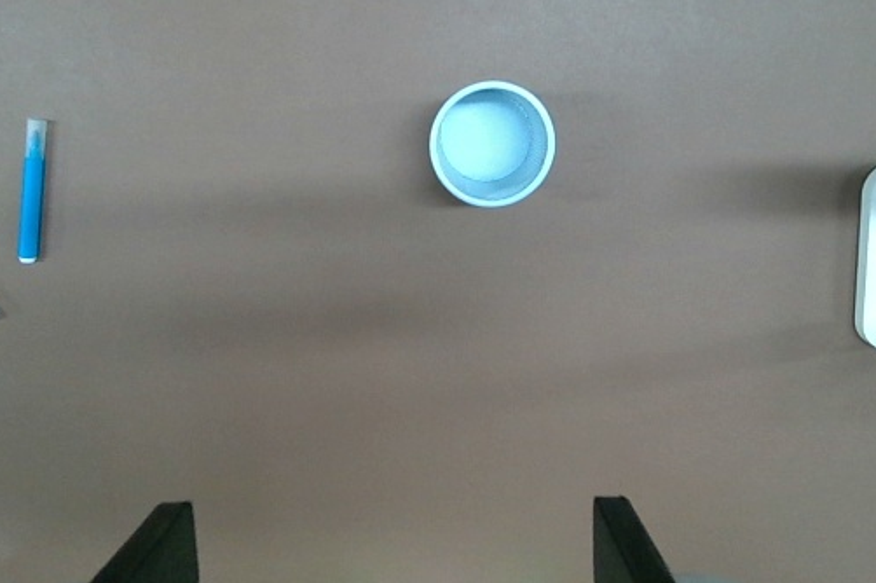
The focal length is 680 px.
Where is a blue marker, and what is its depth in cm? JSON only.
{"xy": [35, 130], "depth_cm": 59.1}
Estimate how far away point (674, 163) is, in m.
0.577
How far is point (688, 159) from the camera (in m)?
0.576
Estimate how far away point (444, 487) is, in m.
0.665
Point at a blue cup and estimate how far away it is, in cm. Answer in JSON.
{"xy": [492, 144], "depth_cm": 57.5}
